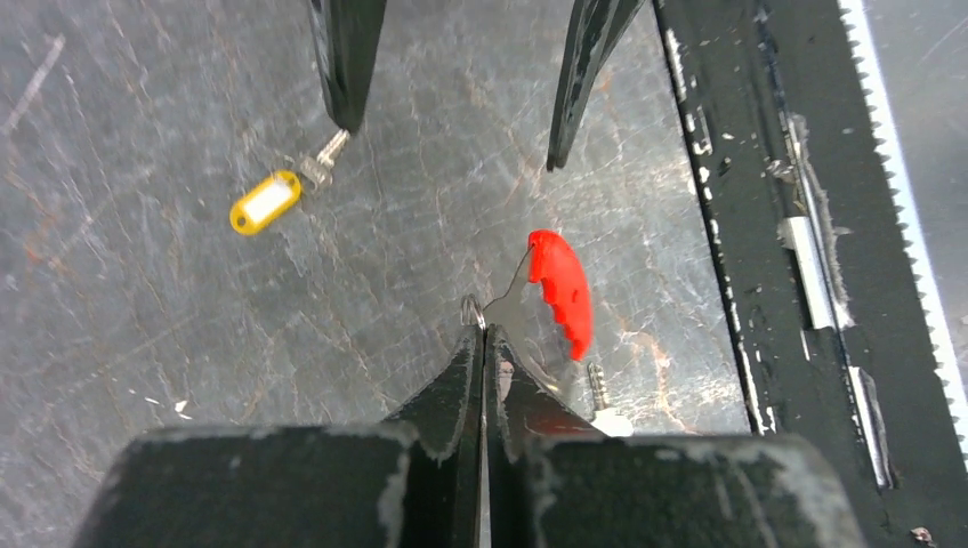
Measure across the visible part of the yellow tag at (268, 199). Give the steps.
Physical size ≈ 4.9 cm
Endpoints: (233, 228), (297, 177)
Size in the image = √((297 − 233)² + (228 − 177)²) = 82 px
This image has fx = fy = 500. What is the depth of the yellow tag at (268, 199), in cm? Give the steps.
Distance = focal length × physical size ÷ size in the image = 500 × 4.9 ÷ 82 = 29.9 cm
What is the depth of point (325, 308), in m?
0.29
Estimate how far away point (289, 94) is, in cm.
30.4
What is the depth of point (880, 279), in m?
0.30
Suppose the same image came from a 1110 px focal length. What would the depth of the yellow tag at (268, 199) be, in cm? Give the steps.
Distance = focal length × physical size ÷ size in the image = 1110 × 4.9 ÷ 82 = 66.3 cm
